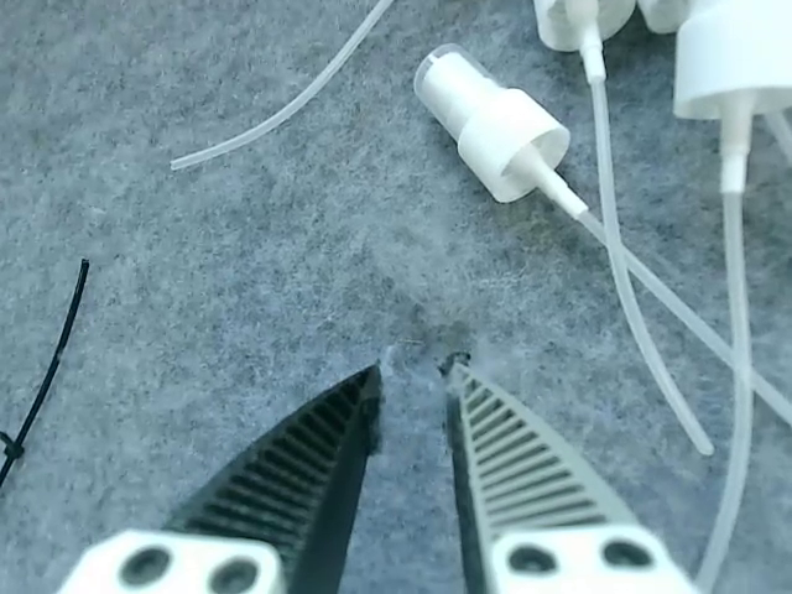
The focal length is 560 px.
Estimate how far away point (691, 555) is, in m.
0.117
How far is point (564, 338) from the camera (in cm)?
13.3
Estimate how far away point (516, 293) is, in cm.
13.8
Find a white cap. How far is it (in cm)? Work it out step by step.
Pixel: (512, 142)
Edges: (467, 165), (540, 105)
Apparent span = √((540 − 467)² + (165 − 105)²) = 94 px
Actual span ≈ 2.1 cm
Depth = focal length × actual span ÷ apparent span = 560 × 2.1 ÷ 94 = 12.5 cm
